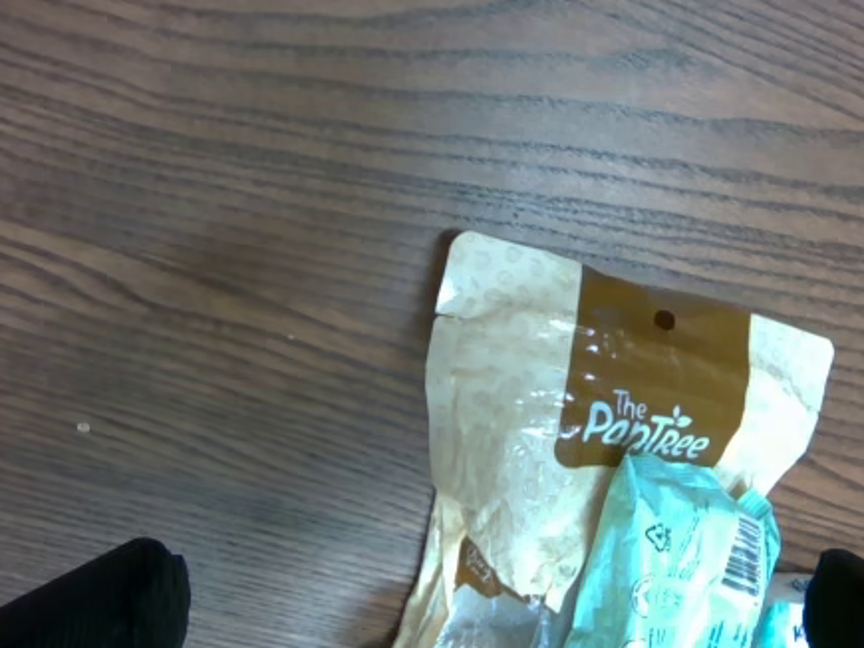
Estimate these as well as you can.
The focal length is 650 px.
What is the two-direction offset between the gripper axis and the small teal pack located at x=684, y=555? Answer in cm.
6.1 cm right and 7.4 cm down
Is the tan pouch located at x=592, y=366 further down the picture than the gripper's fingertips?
no
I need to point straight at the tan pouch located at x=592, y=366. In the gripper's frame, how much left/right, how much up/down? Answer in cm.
3.2 cm right and 2.1 cm down
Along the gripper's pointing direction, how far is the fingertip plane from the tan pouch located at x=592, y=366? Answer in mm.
108 mm
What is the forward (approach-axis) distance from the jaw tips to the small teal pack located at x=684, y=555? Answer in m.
0.081 m
